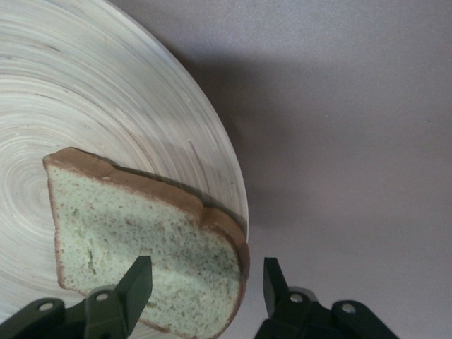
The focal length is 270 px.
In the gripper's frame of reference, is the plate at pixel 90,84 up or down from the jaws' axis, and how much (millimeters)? It's 111 mm up in the gripper's frame.
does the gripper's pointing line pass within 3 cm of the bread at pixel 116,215 No.
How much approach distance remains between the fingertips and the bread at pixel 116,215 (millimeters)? 11 mm along the approach axis.
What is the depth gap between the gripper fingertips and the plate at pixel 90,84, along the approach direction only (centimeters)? Roughly 1.3 cm ahead of the tips.
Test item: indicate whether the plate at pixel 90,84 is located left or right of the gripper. Confirmed: left.
